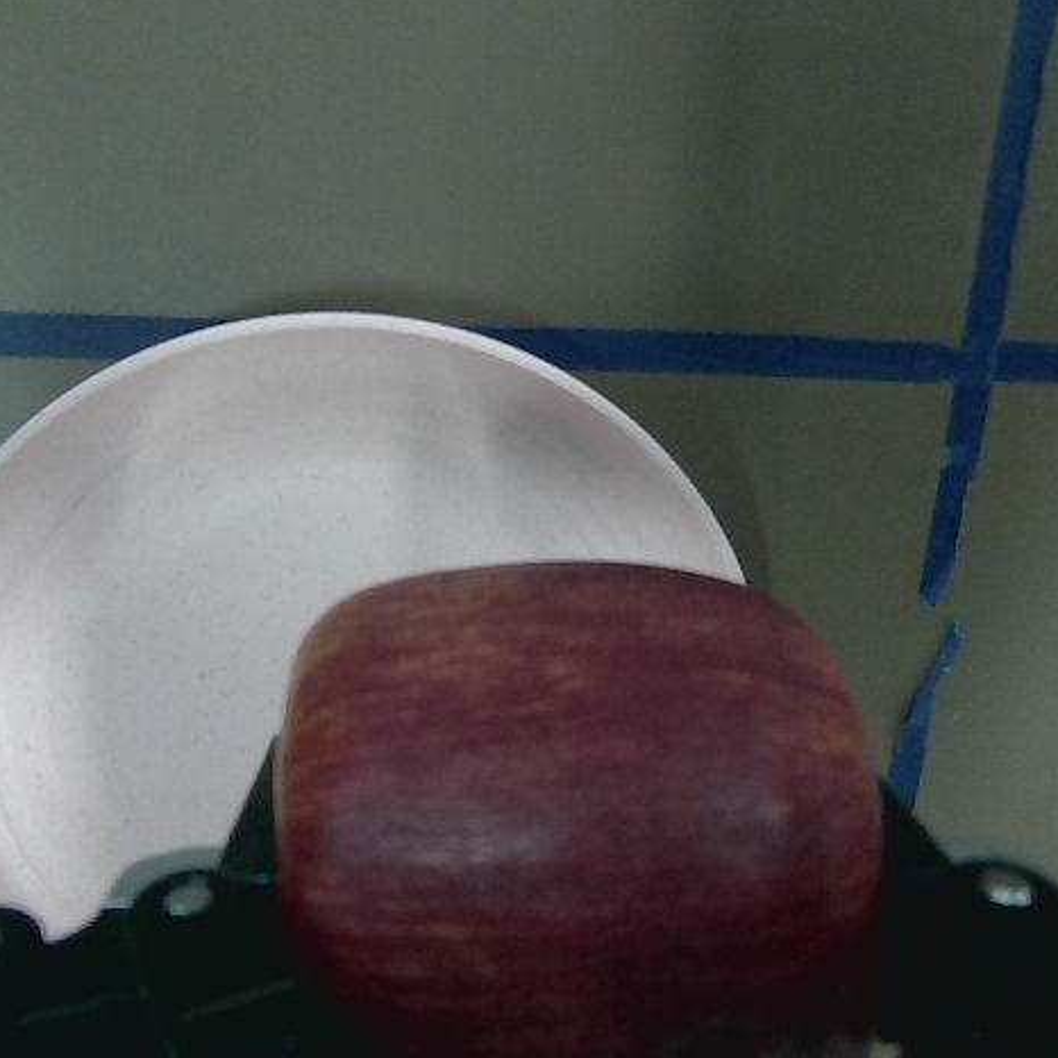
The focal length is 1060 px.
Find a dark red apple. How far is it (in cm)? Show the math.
Location: (582, 825)
Edges: (280, 819), (879, 819)
Apparent span = 879 - 280 = 599 px
Real span ≈ 6.6 cm
Distance from the camera = focal length × real span / apparent span = 1060 × 6.6 / 599 = 11.7 cm
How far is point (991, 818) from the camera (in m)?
0.30
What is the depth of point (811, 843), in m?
0.12
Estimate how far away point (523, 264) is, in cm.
24.4
